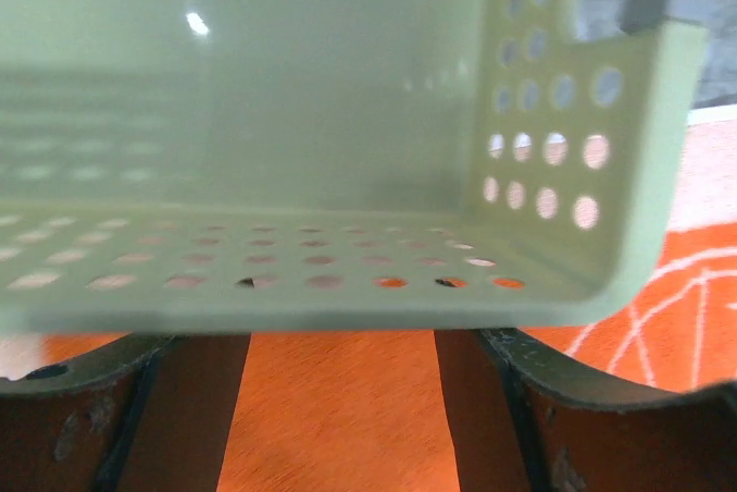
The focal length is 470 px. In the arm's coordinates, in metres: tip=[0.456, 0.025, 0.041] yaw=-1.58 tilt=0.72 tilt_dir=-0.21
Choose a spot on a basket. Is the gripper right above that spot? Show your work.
Basket: at (251, 149)
Spot straight below the gripper: (330, 263)
Gap right in the image ~ -0.027 m
Gap up in the image ~ 0.044 m
Image right, in the arm's axes = (cos(yaw), sin(yaw)) = (cos(-1.58), sin(-1.58)) = (-0.009, -1.000)
Image up, in the arm's axes = (-sin(yaw), cos(yaw)) = (1.000, -0.009)
Move = gap right * image right + gap up * image up = -0.027 * (-0.009, -1.000) + 0.044 * (1.000, -0.009) = (0.044, 0.027) m
Goal = tip + move = (0.456, 0.025) + (0.044, 0.027) = (0.500, 0.052) m
Distance to move = sqrt(0.044**2 + 0.027**2) = 0.052 m
Lined up (within 0.02 m)? 0.052 >= 0.02, so no
